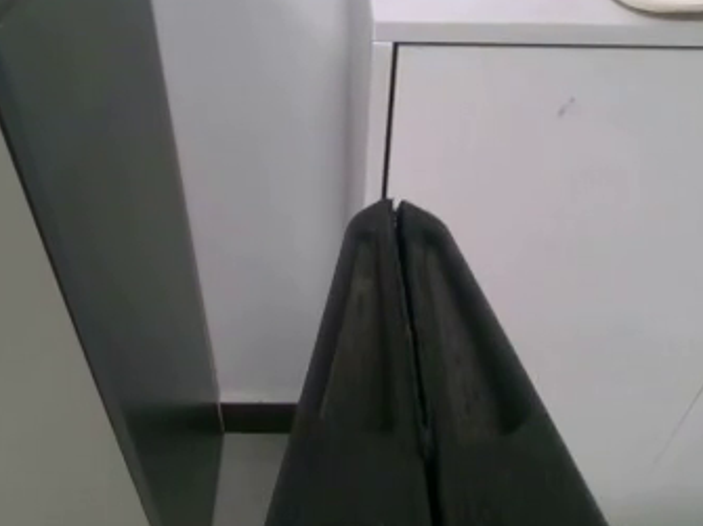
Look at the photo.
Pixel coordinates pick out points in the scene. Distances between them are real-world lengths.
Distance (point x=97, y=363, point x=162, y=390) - 18.9 cm
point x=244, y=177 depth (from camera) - 77.5 cm
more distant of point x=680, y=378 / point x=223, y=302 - point x=223, y=302
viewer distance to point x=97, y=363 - 53.9 cm
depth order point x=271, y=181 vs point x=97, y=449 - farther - point x=271, y=181
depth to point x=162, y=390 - 71.9 cm
